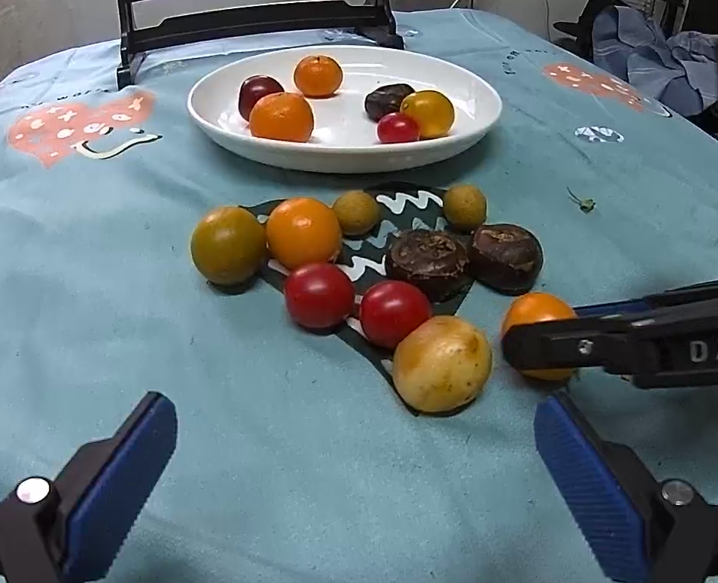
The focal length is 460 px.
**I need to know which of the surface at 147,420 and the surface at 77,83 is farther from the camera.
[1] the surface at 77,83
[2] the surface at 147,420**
1

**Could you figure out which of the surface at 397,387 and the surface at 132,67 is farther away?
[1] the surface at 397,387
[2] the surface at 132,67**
2

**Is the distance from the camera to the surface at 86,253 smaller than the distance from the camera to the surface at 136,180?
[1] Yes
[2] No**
1

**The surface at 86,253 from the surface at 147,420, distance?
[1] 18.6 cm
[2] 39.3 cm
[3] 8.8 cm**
1

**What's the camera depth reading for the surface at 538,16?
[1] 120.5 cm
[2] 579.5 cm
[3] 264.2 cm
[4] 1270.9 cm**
1

